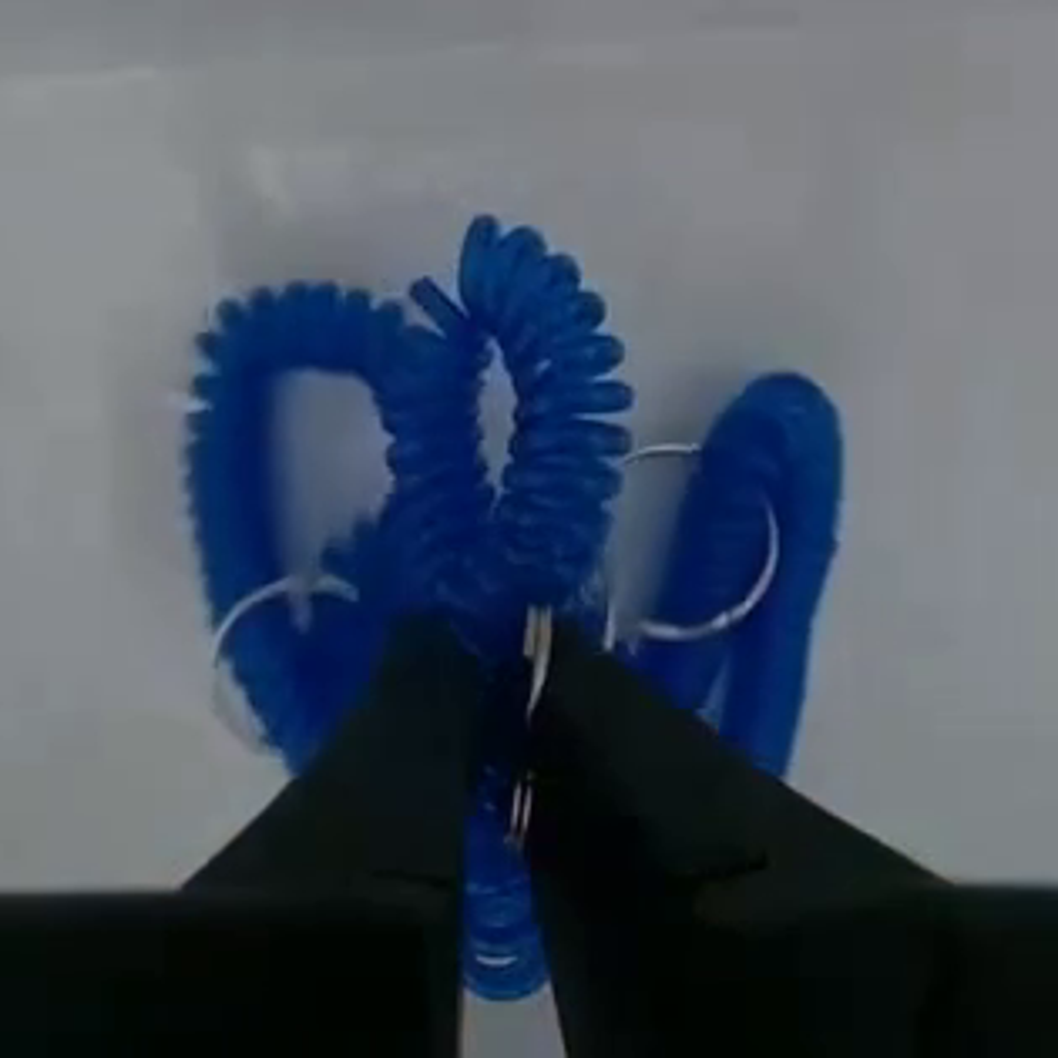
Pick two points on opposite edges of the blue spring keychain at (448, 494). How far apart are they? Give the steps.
Real size ≈ 7.7 cm
Opposite edges: (189, 493), (837, 498)
Size in pixels = √((837 − 189)² + (498 − 493)²) = 648 px
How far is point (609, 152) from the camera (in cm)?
12.7
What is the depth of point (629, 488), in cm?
13.4
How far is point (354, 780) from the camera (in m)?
0.071
